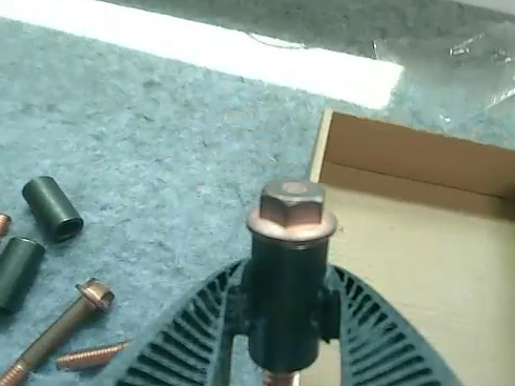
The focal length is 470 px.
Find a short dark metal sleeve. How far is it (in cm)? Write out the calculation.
Location: (54, 211)
Edge pixels: (31, 180), (72, 237)
Size in the image = √((72 − 31)² + (237 − 180)²) = 70 px
True size ≈ 3.8 cm
Depth = focal length × true size / size in the image = 470 × 3.8 / 70 = 25.5 cm
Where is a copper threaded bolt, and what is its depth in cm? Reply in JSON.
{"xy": [96, 298], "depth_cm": 22.8}
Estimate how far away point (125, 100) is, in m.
0.315
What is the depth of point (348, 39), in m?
0.385
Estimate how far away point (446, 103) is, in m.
0.359
